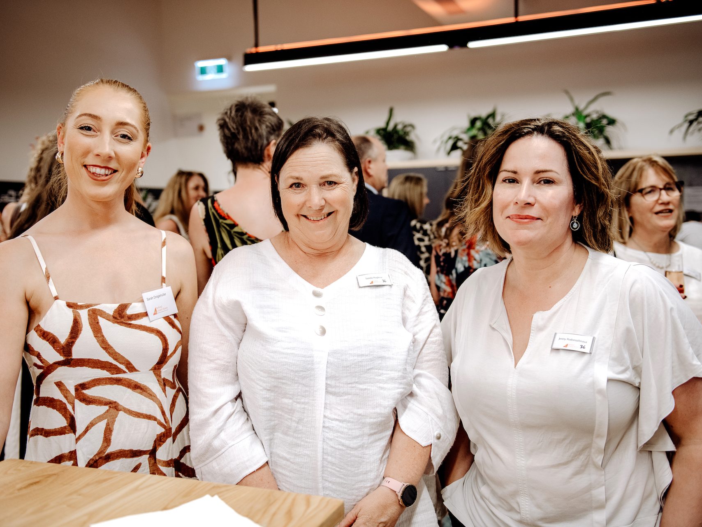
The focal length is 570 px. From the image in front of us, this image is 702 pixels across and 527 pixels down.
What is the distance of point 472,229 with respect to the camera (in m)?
1.95

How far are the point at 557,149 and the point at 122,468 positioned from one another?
1.56 meters

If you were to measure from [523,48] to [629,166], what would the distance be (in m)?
4.50

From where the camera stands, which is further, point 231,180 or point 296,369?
point 231,180

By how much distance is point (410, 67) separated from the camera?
7.77m

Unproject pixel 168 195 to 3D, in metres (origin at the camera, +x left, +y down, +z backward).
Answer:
(1.56, -0.58, -4.78)

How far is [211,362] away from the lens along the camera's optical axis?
1.62 meters

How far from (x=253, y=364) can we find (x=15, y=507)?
2.27 ft

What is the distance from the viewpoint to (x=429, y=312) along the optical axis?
1770 millimetres

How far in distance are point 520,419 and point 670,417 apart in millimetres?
399

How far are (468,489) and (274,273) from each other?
0.92m

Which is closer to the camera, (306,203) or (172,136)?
(306,203)

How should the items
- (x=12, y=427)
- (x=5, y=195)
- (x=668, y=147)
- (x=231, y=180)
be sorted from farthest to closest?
(x=231, y=180), (x=668, y=147), (x=5, y=195), (x=12, y=427)

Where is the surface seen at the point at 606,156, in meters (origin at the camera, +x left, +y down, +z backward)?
(-2.81, -1.18, -6.30)

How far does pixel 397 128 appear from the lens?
7.61 metres

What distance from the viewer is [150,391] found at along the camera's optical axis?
1631 mm

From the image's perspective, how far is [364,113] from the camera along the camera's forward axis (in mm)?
7981

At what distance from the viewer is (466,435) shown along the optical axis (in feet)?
6.15

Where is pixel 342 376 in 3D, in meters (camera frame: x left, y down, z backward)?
(0.02, 0.32, -1.59)

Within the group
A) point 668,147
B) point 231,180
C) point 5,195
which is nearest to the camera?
point 5,195

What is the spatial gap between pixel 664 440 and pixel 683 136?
6.25 metres

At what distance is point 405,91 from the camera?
7.80m
